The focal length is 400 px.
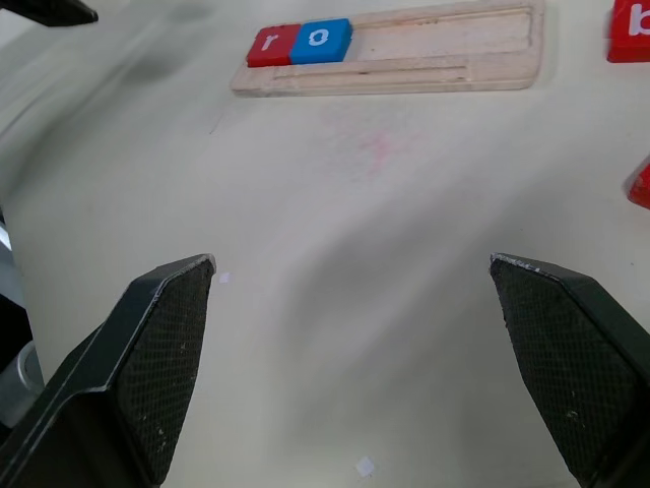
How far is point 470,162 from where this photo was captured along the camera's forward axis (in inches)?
6.43

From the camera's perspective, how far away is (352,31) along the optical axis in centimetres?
23.9

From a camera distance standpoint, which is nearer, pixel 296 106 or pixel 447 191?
pixel 447 191

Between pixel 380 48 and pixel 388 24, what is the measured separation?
0.059 ft

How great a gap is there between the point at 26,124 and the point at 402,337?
357 mm

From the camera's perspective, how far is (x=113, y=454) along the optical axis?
60 millimetres

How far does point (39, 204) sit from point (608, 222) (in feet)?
1.032

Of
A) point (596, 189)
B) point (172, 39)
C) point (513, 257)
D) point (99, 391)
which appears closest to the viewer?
point (99, 391)

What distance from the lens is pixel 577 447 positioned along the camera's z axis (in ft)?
0.226

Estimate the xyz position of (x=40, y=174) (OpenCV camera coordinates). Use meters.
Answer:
(-0.200, -0.049, 0.283)

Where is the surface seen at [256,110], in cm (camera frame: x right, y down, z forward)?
(-3.7, -7.8, 23.4)

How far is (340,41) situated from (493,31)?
0.080 metres

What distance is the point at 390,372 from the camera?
0.132m

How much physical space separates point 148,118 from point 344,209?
17.6 centimetres

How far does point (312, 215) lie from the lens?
0.586ft

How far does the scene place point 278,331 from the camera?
157 mm

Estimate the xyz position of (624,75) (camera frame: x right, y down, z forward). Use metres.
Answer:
(0.119, -0.066, 0.156)

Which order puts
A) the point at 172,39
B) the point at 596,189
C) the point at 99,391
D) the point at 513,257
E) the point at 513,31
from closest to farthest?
the point at 99,391, the point at 513,257, the point at 596,189, the point at 513,31, the point at 172,39

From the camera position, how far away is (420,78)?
0.642 ft

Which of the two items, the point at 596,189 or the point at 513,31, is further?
the point at 513,31

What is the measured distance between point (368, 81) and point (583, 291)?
16.8 cm

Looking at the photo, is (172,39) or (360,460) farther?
(172,39)

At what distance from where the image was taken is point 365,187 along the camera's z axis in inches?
6.91
